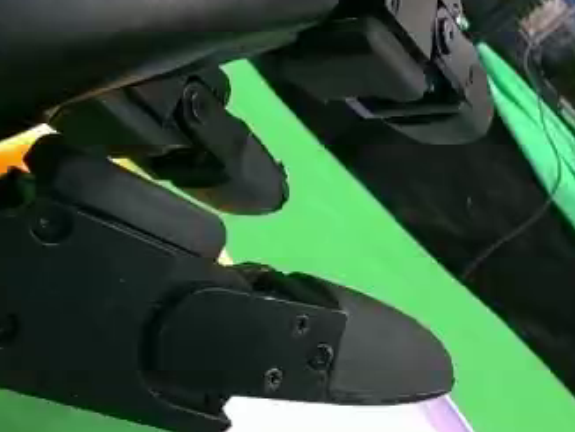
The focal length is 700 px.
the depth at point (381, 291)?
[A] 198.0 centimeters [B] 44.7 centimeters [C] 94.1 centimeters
[B]
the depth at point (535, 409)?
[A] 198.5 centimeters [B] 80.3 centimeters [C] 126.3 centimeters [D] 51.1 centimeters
[D]
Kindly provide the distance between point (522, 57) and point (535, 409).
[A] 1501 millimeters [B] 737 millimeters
[B]
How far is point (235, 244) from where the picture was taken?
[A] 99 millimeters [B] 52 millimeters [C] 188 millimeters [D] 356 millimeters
[D]
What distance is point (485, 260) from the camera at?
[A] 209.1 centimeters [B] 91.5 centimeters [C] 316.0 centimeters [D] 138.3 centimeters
[B]
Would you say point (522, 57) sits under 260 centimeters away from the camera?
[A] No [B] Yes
[B]
